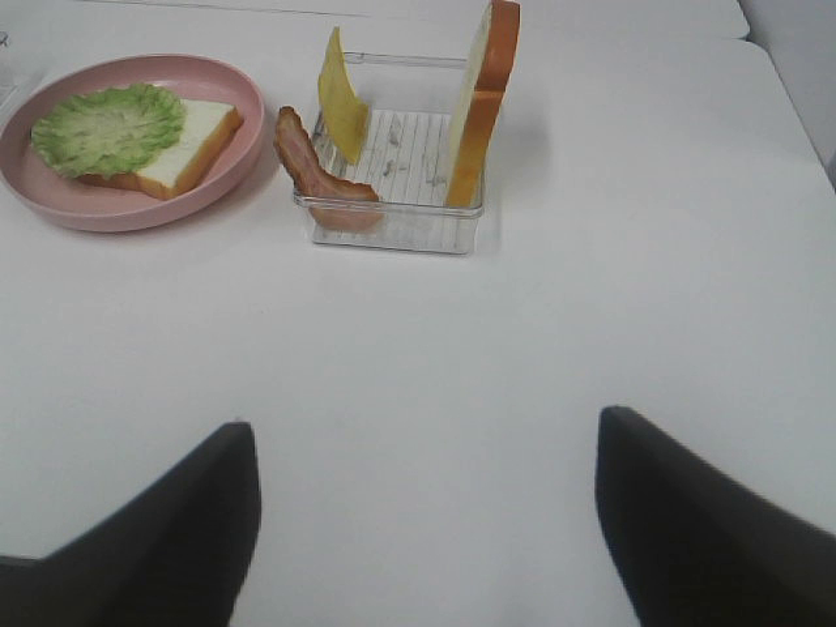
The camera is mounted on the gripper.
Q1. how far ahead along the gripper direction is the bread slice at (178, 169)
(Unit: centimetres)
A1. 39.6 centimetres

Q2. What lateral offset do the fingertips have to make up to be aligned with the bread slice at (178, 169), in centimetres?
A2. left: 17.2 centimetres

